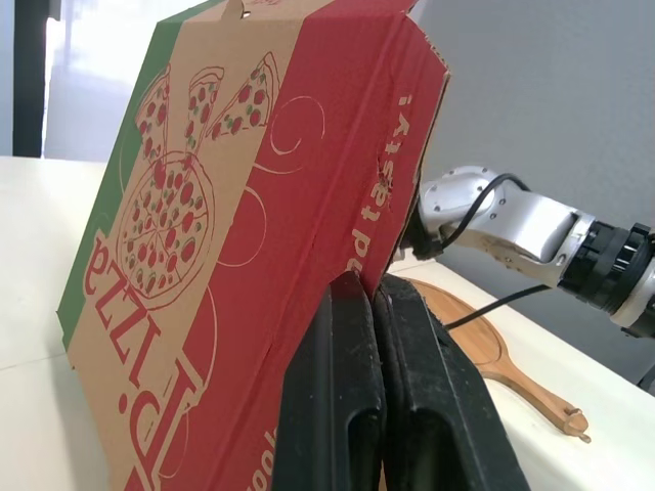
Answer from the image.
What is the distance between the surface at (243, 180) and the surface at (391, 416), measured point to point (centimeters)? The Euclidean distance from the surface at (243, 180) to the surface at (391, 416) measures 11.4cm.
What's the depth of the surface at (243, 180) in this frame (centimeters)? The surface at (243, 180) sits 15.5cm from the camera.
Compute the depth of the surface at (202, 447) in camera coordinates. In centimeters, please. In camera coordinates, the surface at (202, 447) has a depth of 13.8cm.
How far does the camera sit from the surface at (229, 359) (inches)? From the viewpoint of this photo, the surface at (229, 359) is 5.4in away.
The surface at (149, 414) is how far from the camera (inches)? The camera is separated from the surface at (149, 414) by 6.7in.
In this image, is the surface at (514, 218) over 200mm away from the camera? yes
